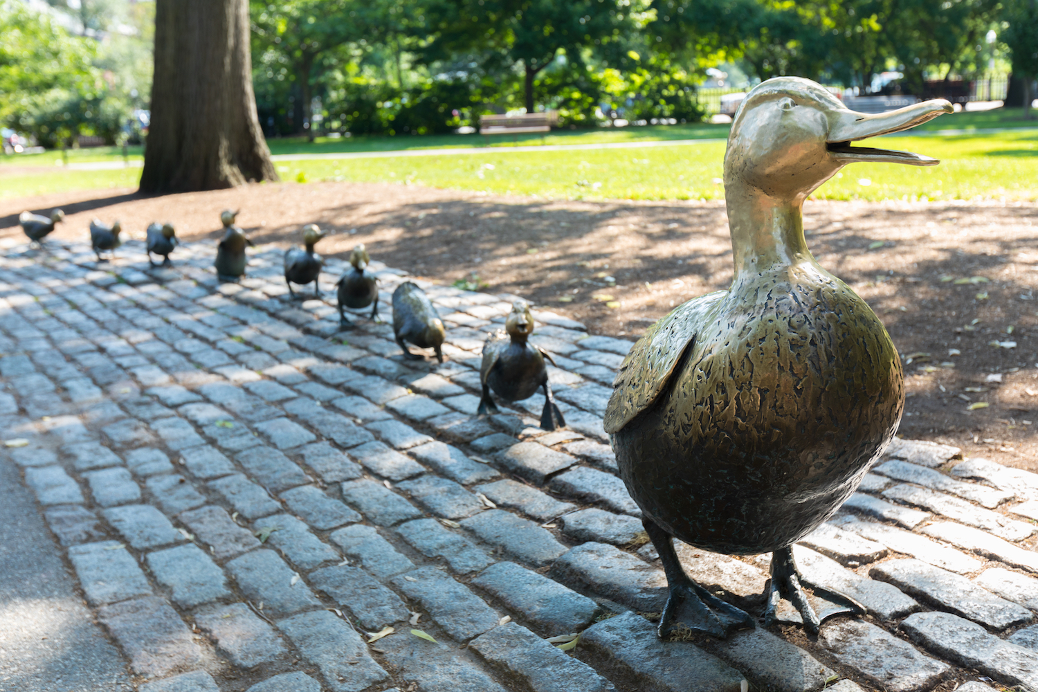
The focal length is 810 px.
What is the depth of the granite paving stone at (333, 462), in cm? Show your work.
Opposite edges: (307, 444), (352, 479)
True size ≈ 31.1 cm
Size in the image = √((352 − 307)² + (479 − 444)²) = 57 px
Distance from the camera = focal length × true size ÷ size in the image = 810 × 31.1 ÷ 57 = 441.9 cm
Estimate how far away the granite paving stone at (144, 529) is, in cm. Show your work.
Opposite edges: (103, 512), (185, 539)
True size ≈ 41.2 cm
Size in the image = √((185 − 103)² + (539 − 512)²) = 86 px
Distance from the camera = focal length × true size ÷ size in the image = 810 × 41.2 ÷ 86 = 388.0 cm
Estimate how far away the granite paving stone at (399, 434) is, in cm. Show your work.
Opposite edges: (365, 425), (432, 439)
True size ≈ 40.3 cm
Size in the image = √((432 − 365)² + (439 − 425)²) = 68 px
Distance from the camera = focal length × true size ÷ size in the image = 810 × 40.3 ÷ 68 = 480.0 cm
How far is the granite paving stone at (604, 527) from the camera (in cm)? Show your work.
Opposite edges: (562, 520), (644, 531)
True size ≈ 36.8 cm
Size in the image = √((644 − 562)² + (531 − 520)²) = 83 px
Distance from the camera = focal length × true size ÷ size in the image = 810 × 36.8 ÷ 83 = 359.1 cm
